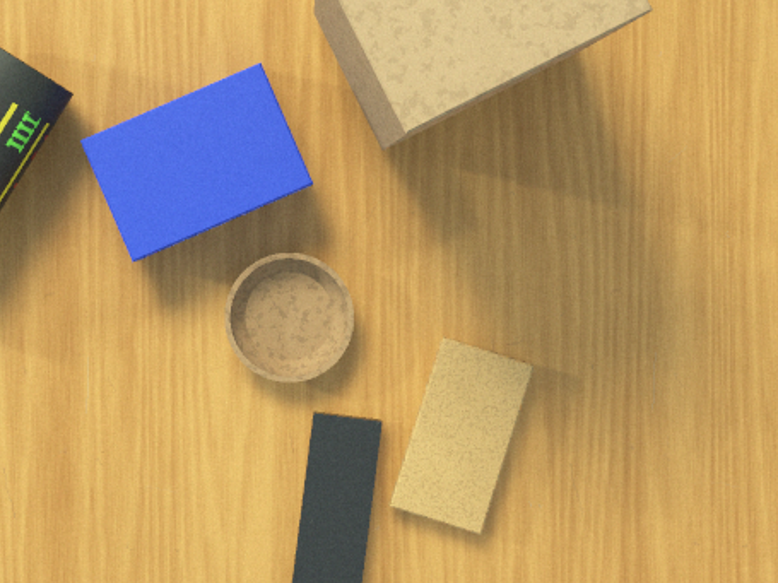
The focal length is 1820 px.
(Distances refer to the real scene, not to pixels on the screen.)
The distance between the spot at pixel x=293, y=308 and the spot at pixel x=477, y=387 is 81 millimeters.
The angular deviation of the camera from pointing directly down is 4°.
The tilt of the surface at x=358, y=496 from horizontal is 0°.
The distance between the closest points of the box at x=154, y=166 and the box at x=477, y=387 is 81 millimeters.
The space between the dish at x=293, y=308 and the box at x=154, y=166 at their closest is 19 millimeters.
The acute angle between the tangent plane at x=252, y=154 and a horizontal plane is 0°.
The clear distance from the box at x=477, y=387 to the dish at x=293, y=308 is 36 millimeters.
